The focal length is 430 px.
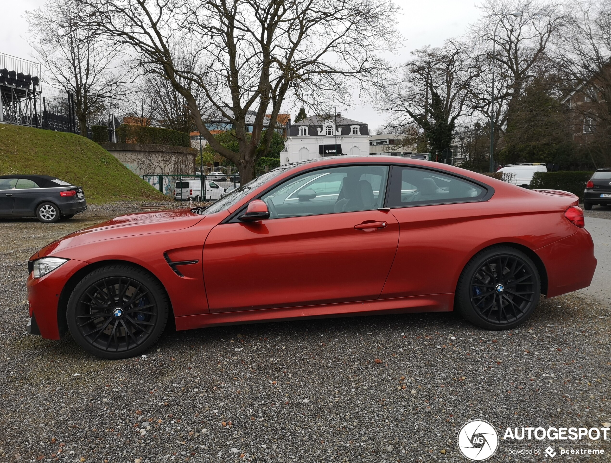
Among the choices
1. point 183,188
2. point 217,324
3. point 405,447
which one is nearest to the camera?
point 405,447

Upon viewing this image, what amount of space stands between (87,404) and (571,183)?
73.8ft

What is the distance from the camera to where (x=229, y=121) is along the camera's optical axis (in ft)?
67.1

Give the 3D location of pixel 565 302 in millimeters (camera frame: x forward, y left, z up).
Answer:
(4676, -2829, -769)

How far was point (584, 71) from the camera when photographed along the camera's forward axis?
2194 cm

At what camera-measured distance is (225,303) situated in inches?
134

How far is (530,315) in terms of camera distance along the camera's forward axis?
3.95 meters

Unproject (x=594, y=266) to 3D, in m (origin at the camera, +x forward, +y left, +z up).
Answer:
(3.89, -2.62, -0.32)

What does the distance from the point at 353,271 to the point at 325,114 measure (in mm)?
15171

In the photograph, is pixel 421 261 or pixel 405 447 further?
pixel 421 261

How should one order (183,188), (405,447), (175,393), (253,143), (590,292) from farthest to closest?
(183,188), (253,143), (590,292), (175,393), (405,447)

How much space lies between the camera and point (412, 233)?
11.7 feet

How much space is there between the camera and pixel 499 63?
37.4m

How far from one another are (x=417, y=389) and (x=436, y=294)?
3.42ft

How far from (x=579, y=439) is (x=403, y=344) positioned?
4.61 ft

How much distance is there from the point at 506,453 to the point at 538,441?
0.22 m

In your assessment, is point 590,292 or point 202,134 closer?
point 590,292

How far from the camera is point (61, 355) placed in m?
3.50

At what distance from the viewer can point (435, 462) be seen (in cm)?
217

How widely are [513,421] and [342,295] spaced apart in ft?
4.90

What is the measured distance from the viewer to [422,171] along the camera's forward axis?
12.5ft

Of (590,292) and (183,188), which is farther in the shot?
(183,188)

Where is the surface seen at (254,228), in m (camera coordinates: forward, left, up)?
(3.39, 0.40, 0.02)
